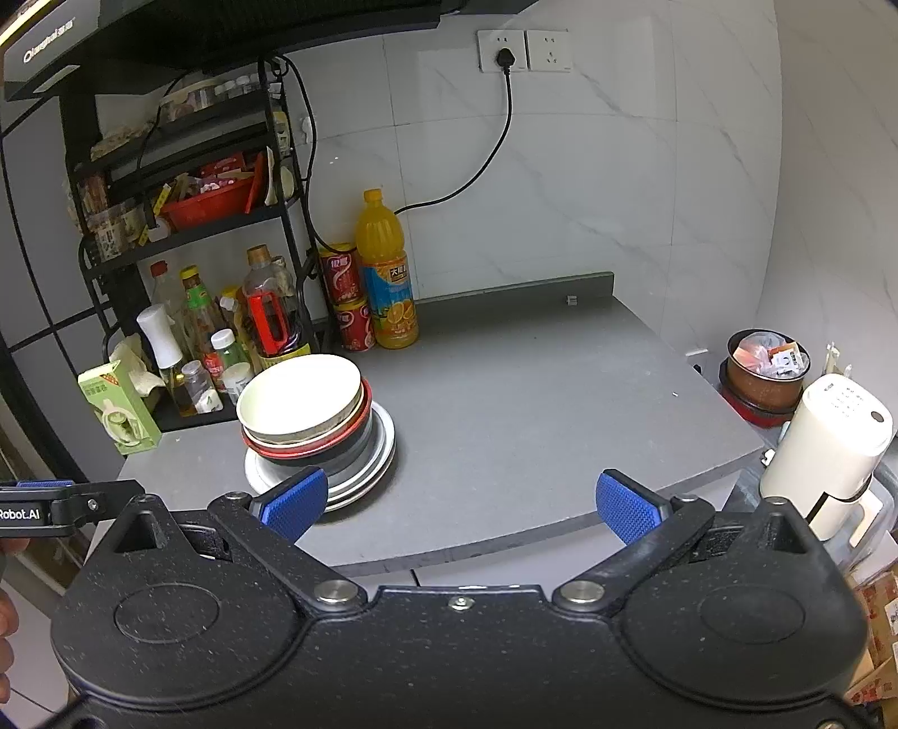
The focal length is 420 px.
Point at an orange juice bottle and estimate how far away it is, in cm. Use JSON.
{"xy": [379, 236], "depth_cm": 63.6}
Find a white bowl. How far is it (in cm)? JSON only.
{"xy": [301, 398], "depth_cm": 47.4}
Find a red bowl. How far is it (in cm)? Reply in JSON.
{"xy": [285, 454], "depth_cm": 39.3}
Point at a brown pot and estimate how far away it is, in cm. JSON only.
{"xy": [780, 396], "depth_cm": 74.6}
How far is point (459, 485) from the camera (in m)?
0.48
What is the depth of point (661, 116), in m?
0.67
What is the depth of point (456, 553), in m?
0.42
